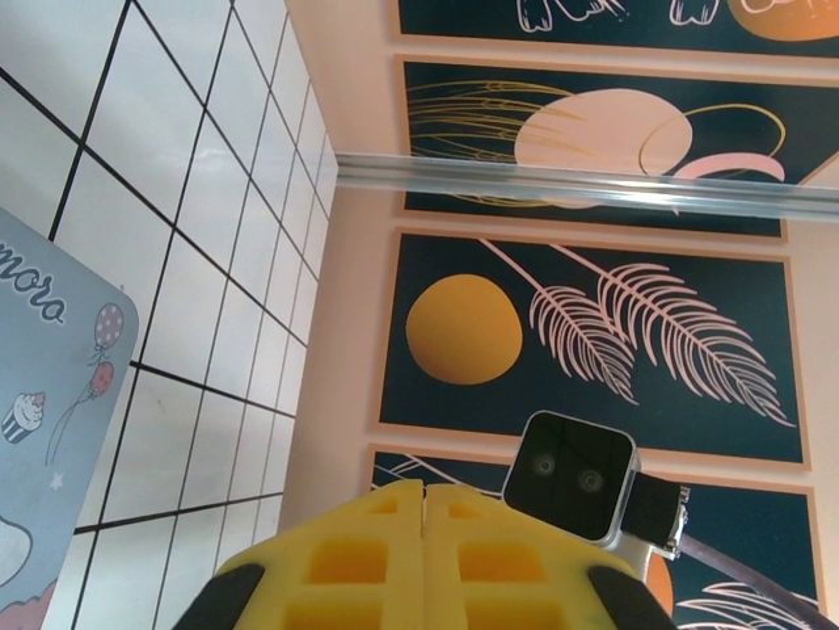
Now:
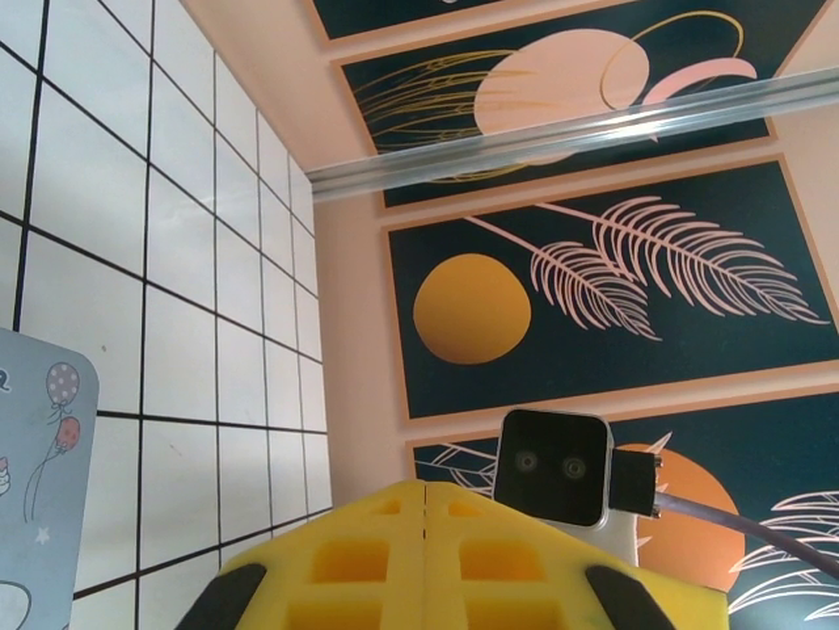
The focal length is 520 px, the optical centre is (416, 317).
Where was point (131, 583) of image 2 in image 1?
[91, 535]
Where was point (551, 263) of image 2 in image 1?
[551, 304]
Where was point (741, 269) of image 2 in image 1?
[726, 356]
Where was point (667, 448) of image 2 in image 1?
hidden
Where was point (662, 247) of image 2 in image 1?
[659, 316]
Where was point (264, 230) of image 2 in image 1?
[288, 202]
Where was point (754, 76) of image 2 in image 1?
[781, 179]
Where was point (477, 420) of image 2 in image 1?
[443, 439]
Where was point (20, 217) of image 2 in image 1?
[78, 134]
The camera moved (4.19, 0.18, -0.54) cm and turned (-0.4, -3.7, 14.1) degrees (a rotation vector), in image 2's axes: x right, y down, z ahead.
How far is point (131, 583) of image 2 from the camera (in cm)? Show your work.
Same point in image 1: (91, 535)
Lens distortion: small
Without the rotation = (91, 535) rotated by (0.4, 3.7, -14.1) degrees = (196, 589)
Disparity in x = 196 − 131 = 65 px
Pixels from centre = 196 − 416 = -220 px
Depth = (focal length × move right − pixels from centre × move ahead) / disparity = (520 × 4.19 − (-220) × (-0.54)) / 65 = (2178.8 − 118.8) / 65 = 2060 / 65 = 31.7 cm
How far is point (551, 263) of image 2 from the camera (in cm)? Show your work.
Same point in image 1: (551, 304)
Lens distortion: small
Without the rotation = (551, 304) rotated by (0.4, 3.7, -14.1) degrees = (579, 263)
Disparity in x = 579 − 551 = 28 px
Pixels from centre = 579 − 416 = 163 px
Depth = (focal length × move right − pixels from centre × move ahead) / disparity = (520 × 4.19 − 163 × (-0.54)) / 28 = (2178.8 − (-88.02)) / 28 = 2266.82 / 28 = 81.0 cm
